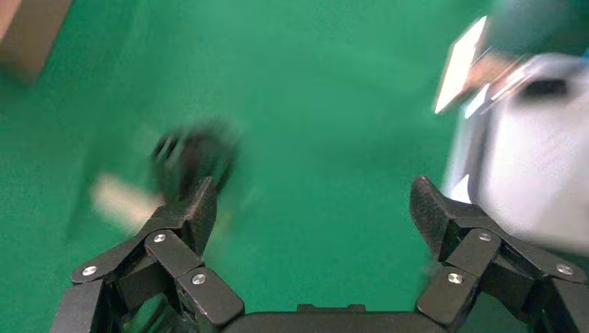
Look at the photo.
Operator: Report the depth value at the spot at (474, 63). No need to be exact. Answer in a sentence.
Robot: The z-distance from the camera to the spot at (474, 63) is 33 cm.
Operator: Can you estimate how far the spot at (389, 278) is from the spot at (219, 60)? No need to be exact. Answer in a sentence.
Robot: Measured point to point, the spot at (219, 60) and the spot at (389, 278) are 29 cm apart.
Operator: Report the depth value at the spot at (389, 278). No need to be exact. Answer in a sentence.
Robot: Measured from the camera, the spot at (389, 278) is 31 cm away.
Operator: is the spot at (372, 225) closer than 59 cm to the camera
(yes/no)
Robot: Yes.
